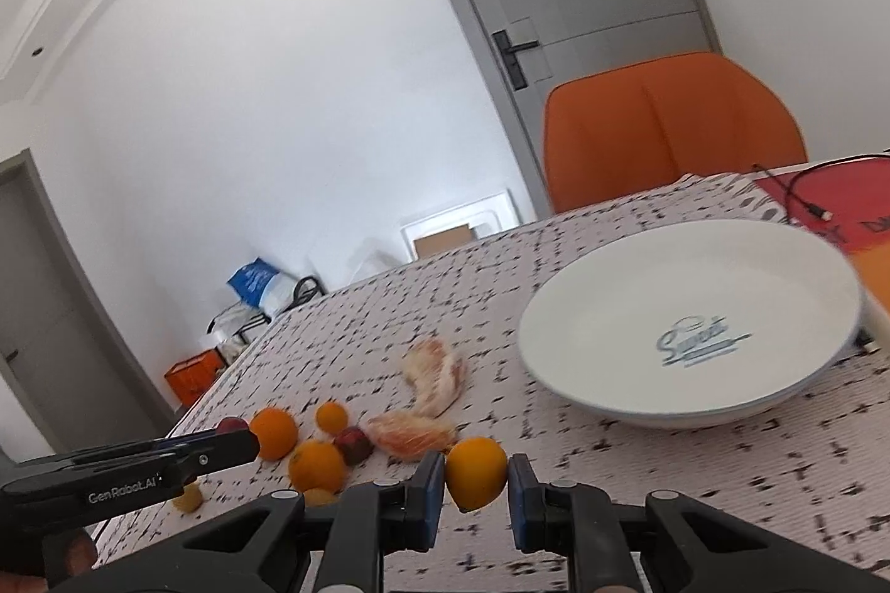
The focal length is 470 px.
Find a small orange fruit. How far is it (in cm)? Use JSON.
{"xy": [476, 479], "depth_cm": 12.4}
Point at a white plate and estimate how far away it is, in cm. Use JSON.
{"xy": [693, 325], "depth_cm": 26.8}
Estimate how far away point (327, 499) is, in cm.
24.5
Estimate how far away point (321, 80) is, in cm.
155.8
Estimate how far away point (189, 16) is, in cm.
137.8
